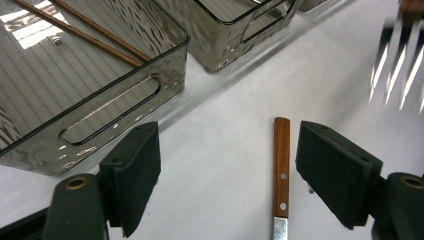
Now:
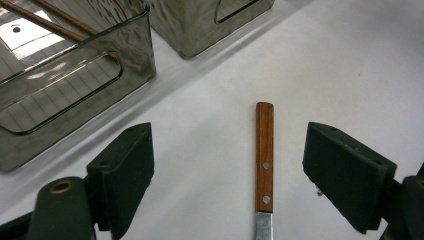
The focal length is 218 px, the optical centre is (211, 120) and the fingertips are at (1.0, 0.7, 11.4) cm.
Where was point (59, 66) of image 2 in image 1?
[116, 89]
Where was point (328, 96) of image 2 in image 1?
[338, 112]
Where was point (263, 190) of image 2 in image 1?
[280, 198]
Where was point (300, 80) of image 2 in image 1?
[314, 96]
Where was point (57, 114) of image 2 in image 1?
[103, 127]
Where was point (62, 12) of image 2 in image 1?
[98, 26]
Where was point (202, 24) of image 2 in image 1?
[229, 44]
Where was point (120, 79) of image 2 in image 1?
[157, 95]
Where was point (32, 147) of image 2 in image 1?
[80, 154]
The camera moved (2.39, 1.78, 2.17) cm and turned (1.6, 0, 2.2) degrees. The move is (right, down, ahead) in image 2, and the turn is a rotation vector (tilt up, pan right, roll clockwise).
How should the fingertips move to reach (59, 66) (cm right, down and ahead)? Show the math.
Same point in image 1: (116, 89)
Lens distortion: small
Corrected for the turn = (116, 89) rotated by (-1.6, 0, -2.2) degrees = (115, 99)
Parallax in x = 115 - 59 = 56 px
Pixels from centre = 115 - 211 = -96 px
Depth = (focal length * move right - pixels from centre * move ahead) / parallax = (218 * 2.39 - (-96) * 2.17) / 56 = (521.02 - (-208.32)) / 56 = 729.34 / 56 = 13.0 cm
Right of the camera = (x - centre x) * depth / focal length = (59 - 211) * 13.0 / 218 = -9.1 cm
Down from the camera = (y - centre y) * depth / focal length = (66 - 120) * 13.0 / 218 = -3.2 cm
From the fingertips = (right, down, depth) - fingertips = (-9.1, -3.2, 13.0) - (1.0, 0.7, 11.4) = (-10.1, -3.9, 1.6) cm
If I closed now, would that point be between the fingertips? no
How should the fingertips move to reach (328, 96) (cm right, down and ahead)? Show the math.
Same point in image 1: (338, 112)
Lens distortion: small
Corrected for the turn = (338, 112) rotated by (-1.6, 0, -2.2) degrees = (338, 113)
Parallax in y = 113 - 96 = 17 px
Pixels from centre = 113 - 120 = -7 px
Depth = (focal length * move down - pixels from centre * move ahead) / parallax = (218 * 1.78 - (-7) * 2.17) / 17 = (388.04 - (-15.19)) / 17 = 403.23 / 17 = 23.7 cm
Right of the camera = (x - centre x) * depth / focal length = (328 - 211) * 23.7 / 218 = 12.7 cm
Down from the camera = (y - centre y) * depth / focal length = (96 - 120) * 23.7 / 218 = -2.6 cm
From the fingertips = (right, down, depth) - fingertips = (12.7, -2.6, 23.7) - (1.0, 0.7, 11.4) = (11.7, -3.3, 12.3) cm
If I closed now, would that point be between the fingertips? no
